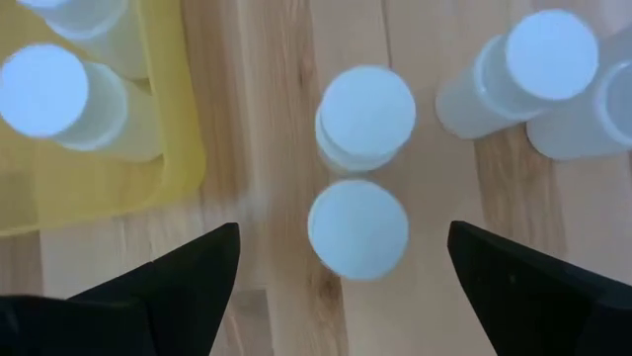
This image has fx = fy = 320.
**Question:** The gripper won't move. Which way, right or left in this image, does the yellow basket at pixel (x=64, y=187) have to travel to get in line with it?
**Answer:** right

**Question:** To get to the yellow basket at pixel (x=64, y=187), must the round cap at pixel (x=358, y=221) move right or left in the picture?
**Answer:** left

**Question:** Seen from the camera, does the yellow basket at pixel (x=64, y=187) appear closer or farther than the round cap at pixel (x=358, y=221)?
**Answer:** farther

